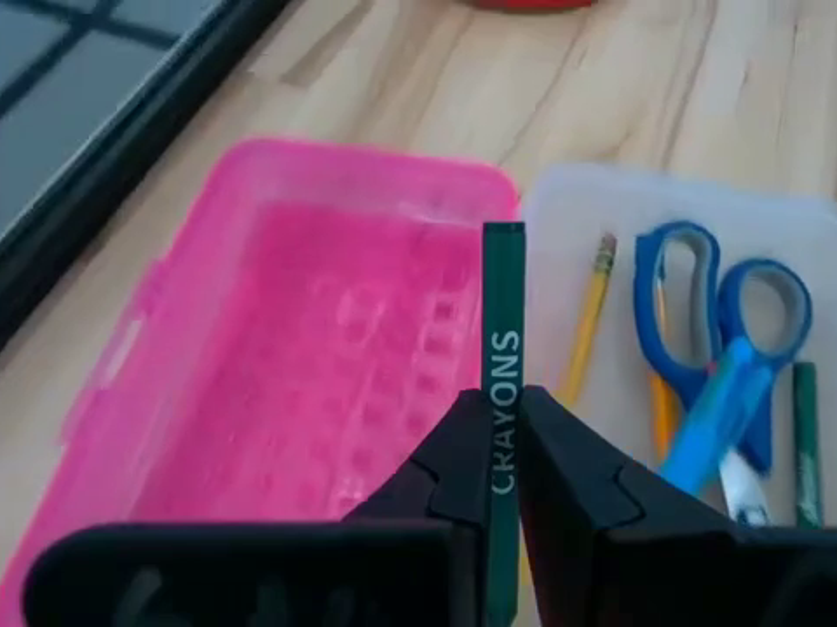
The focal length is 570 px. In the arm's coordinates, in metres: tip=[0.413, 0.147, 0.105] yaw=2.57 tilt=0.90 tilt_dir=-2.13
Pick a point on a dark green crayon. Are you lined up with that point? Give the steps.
Dark green crayon: pixel (501, 377)
Going straight down, the gripper lands at: (507, 417)
Error right in the image ≈ -0.002 m
Error up in the image ≈ 0.003 m
Image right, in the arm's axes = (cos(yaw), sin(yaw)) = (cos(2.57), sin(2.57)) = (-0.841, 0.541)
Image up, in the arm's axes = (-sin(yaw), cos(yaw)) = (-0.541, -0.841)
Move = error right · image right + error up · image up = -0.002 · (-0.841, 0.541) + 0.003 · (-0.541, -0.841) = (0.000, -0.004) m
New position = tip + move = (0.413, 0.147) + (0.000, -0.004) = (0.413, 0.143) m
Length of the move = √(0.000² + (-0.004)²) = 0.004 m
Lined up (within 0.02 m)? 0.004 < 0.02, so yes
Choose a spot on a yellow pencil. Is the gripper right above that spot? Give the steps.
Yellow pencil: pixel (588, 323)
Going straight down, the gripper lands at: (507, 417)
Error right in the image ≈ 0.040 m
Error up in the image ≈ 0.076 m
Image right, in the arm's axes = (cos(yaw), sin(yaw)) = (cos(2.57), sin(2.57)) = (-0.841, 0.541)
Image up, in the arm's axes = (-sin(yaw), cos(yaw)) = (-0.541, -0.841)
Move = error right · image right + error up · image up = 0.040 · (-0.841, 0.541) + 0.076 · (-0.541, -0.841) = (-0.075, -0.042) m
New position = tip + move = (0.413, 0.147) + (-0.075, -0.042) = (0.338, 0.105) m
Length of the move = √((-0.075)² + (-0.042)²) = 0.086 m
Lined up (within 0.02 m)? 0.086 ≥ 0.02, so no
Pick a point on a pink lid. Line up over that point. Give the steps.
Pink lid: pixel (321, 340)
Going straight down, the gripper lands at: (507, 417)
Error right in the image ≈ -0.067 m
Error up in the image ≈ 0.073 m
Image right, in the arm's axes = (cos(yaw), sin(yaw)) = (cos(2.57), sin(2.57)) = (-0.841, 0.541)
Image up, in the arm's axes = (-sin(yaw), cos(yaw)) = (-0.541, -0.841)
Move = error right · image right + error up · image up = -0.067 · (-0.841, 0.541) + 0.073 · (-0.541, -0.841) = (0.017, -0.098) m
New position = tip + move = (0.413, 0.147) + (0.017, -0.098) = (0.430, 0.049) m
Length of the move = √(0.017² + (-0.098)²) = 0.099 m
Lined up before moving (within 0.02 m)? 0.099 ≥ 0.02, so no
